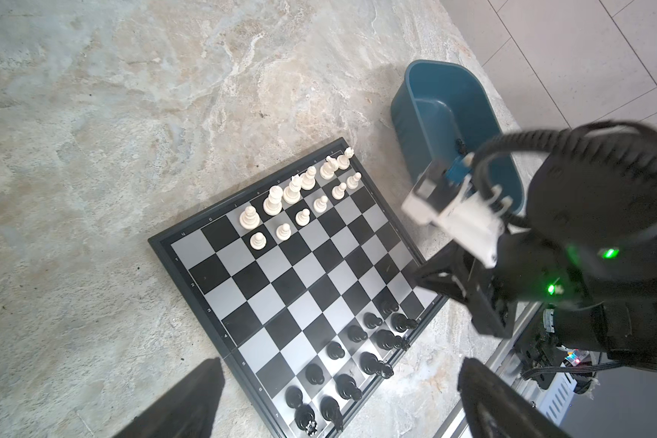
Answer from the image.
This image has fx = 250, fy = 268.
Question: How much is the width of the board @ (276, 300)? A rough figure will do. Spell it out.
Answer: Two hundred forty-five millimetres.

Question: The board @ (276, 300) — depth? A rough figure will do. Spell it out.
Answer: Two hundred sixty-one millimetres.

Question: Please tell me whether the blue tray @ (442, 111) or the black chessman @ (372, 366) is farther from the camera.
Answer: The blue tray.

